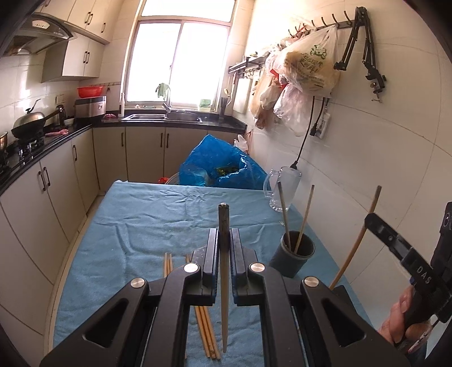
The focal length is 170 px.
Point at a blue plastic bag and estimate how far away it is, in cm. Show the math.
Location: (215, 157)
Endpoints: (186, 159), (257, 163)
Span in the image = √((257 - 186)² + (163 - 159)²) = 71 px
Actual span ≈ 37.2 cm
Distance = focal length × actual span / span in the image = 170 × 37.2 / 71 = 89.1 cm
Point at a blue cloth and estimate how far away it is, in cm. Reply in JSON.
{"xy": [140, 222], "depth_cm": 43.1}
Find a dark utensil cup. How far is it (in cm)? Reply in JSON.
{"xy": [288, 263], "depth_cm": 32.2}
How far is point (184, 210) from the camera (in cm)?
51.8
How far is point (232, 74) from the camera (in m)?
1.567
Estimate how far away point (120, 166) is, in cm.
141.8
